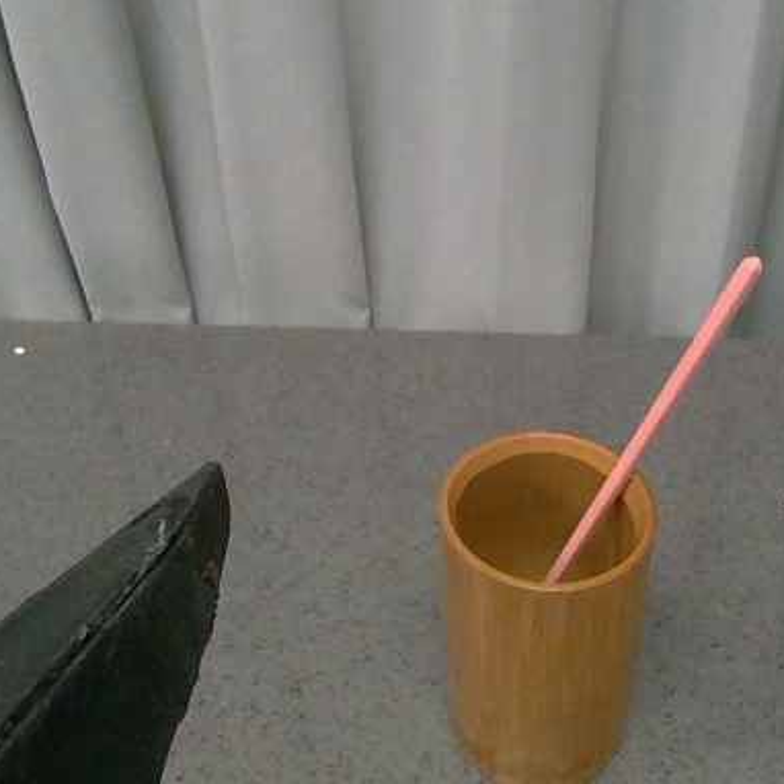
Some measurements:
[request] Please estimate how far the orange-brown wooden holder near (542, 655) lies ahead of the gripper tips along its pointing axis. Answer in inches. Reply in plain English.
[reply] 4.5 inches from the fingertips.
